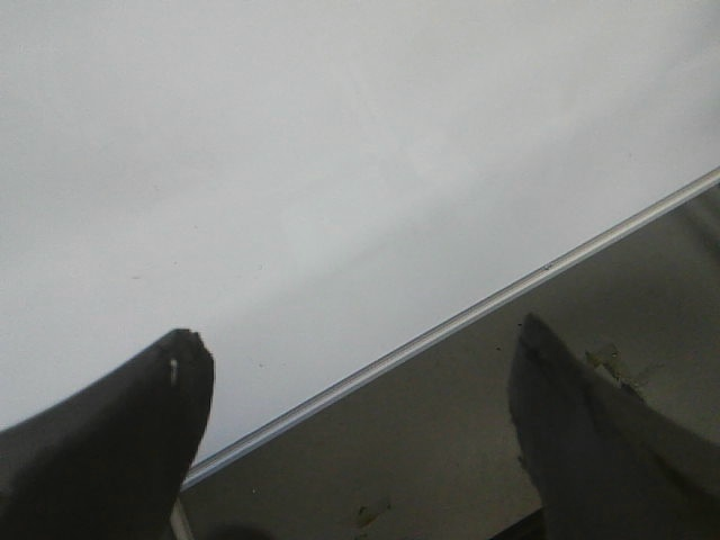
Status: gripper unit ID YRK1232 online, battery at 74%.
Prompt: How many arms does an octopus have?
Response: Eight arms

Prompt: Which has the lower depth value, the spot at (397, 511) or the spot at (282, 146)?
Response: The spot at (282, 146), I think.

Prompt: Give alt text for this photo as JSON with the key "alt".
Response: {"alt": "A plain white surface with a straight edge above a dirty grey floor, with dark gripper fingers at the bottom."}

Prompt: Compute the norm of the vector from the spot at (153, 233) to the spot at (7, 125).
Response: About 9.1 centimeters, straight-line.

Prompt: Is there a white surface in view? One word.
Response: Yes

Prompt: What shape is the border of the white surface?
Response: It is a long, straight edge running diagonally.

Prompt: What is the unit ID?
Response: The unit ID is YRK1232.

